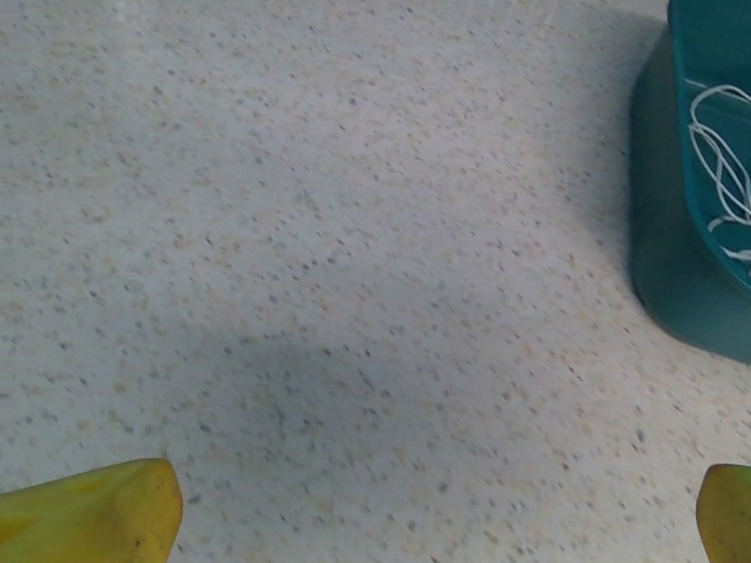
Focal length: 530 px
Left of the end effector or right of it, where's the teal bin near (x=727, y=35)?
Right.
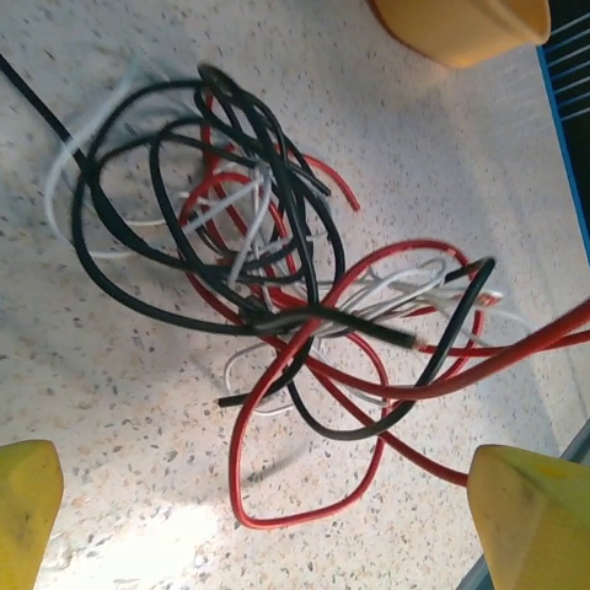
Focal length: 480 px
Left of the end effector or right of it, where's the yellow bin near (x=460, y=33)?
Right.
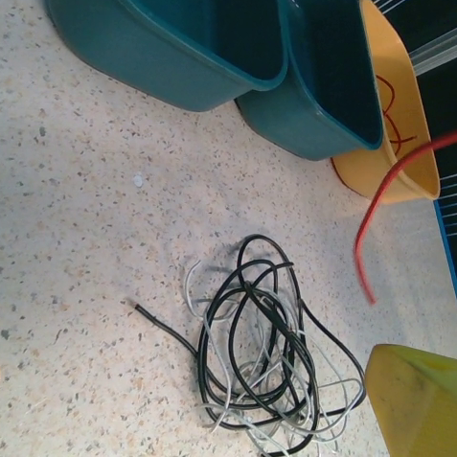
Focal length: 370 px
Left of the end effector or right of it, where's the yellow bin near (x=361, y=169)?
Right.
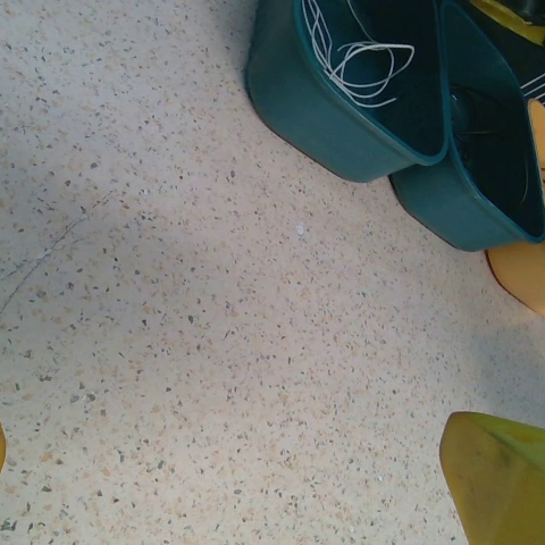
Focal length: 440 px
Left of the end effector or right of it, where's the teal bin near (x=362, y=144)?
Right.
